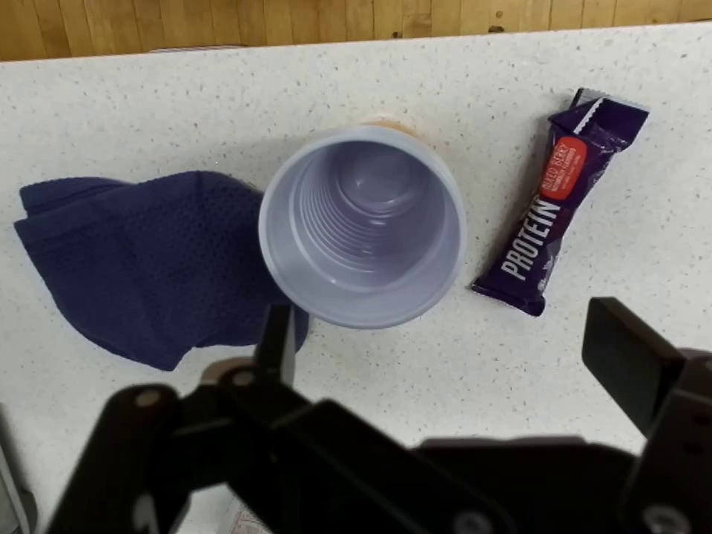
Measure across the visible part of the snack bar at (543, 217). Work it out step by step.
Real span ≈ 13.9 cm
Edge pixels: (499, 300), (609, 97)
Span in pixels = sqrt((609 - 499)^2 + (300 - 97)^2) = 231 px
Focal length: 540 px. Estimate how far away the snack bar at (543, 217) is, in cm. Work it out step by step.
Distance = focal length * real span / span in pixels = 540 * 13.9 / 231 = 32.5 cm
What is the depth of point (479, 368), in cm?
41.2
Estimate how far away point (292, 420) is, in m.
0.095
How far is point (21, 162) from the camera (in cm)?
40.0
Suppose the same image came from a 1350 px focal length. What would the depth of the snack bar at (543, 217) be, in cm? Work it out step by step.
Distance = focal length * real span / span in pixels = 1350 * 13.9 / 231 = 81.2 cm
